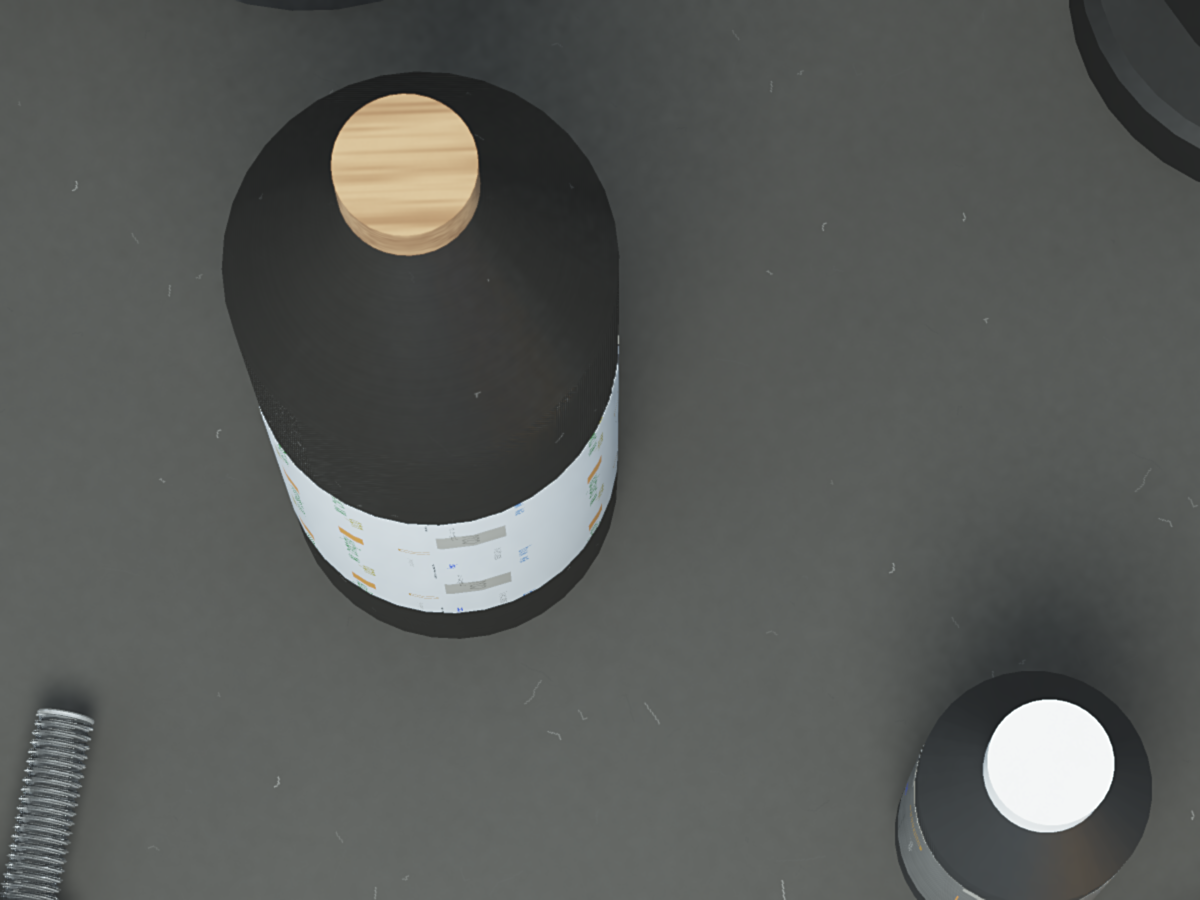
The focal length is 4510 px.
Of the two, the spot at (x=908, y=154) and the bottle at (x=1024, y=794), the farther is the spot at (x=908, y=154).
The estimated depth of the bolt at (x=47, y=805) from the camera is 1.19 m.
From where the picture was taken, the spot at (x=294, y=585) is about 1.22 m away.
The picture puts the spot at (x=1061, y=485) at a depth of 1.22 m.
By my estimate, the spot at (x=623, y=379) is 1.23 m from the camera.
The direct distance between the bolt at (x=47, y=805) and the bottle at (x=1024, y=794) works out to 0.27 m.
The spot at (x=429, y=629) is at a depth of 1.20 m.
